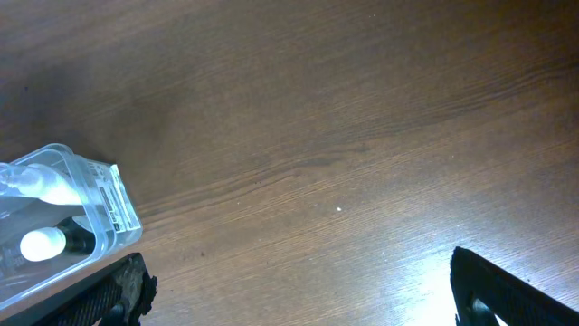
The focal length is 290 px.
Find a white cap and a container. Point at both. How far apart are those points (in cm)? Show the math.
White cap: pixel (42, 243), depth ≈ 28.1 cm
Container: pixel (29, 214), depth ≈ 40.4 cm
Offset across the image ≈ 12.2 cm
Depth offset = 40.4 - 28.1 = 12.3 cm
Distance = sqrt(offset across the image^2 + depth offset^2) = sqrt(12.2^2 + 12.3^2) = 17.3 cm
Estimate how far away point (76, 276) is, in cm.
39.0
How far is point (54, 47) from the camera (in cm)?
43.1
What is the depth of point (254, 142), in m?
0.399
